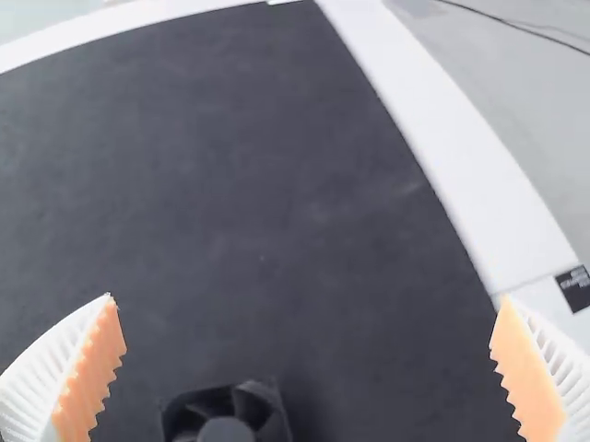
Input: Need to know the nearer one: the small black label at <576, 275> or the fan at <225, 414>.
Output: The fan.
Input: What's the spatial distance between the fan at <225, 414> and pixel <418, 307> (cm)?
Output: Approximately 19.0 centimeters.
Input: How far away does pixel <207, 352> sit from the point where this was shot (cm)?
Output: Approximately 40.4 centimeters.
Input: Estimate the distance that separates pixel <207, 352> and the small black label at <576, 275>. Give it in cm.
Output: Approximately 35.9 centimeters.
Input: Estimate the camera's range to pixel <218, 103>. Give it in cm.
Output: Approximately 61.2 centimeters.
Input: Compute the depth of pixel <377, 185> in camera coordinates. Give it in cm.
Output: Approximately 51.7 centimeters.
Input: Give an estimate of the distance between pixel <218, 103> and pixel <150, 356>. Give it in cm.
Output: Approximately 34.0 centimeters.
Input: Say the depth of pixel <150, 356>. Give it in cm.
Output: Approximately 40.0 centimeters.
